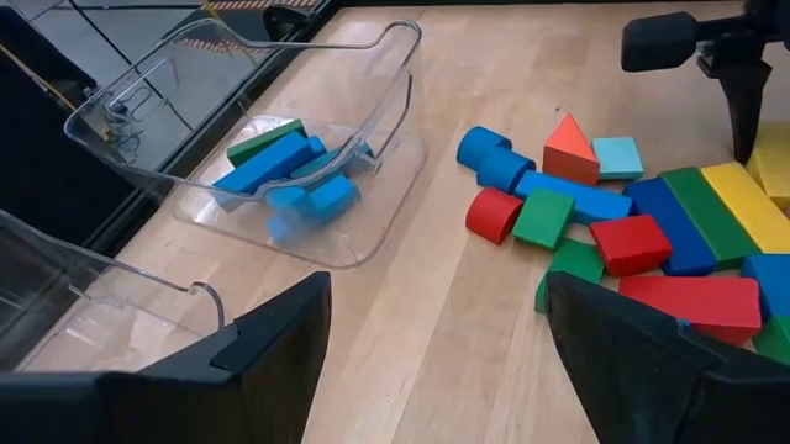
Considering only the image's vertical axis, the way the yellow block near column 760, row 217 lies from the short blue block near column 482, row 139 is down.
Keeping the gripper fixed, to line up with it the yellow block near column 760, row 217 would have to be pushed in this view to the left.
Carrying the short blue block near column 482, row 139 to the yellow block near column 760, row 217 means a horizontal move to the right in the frame.
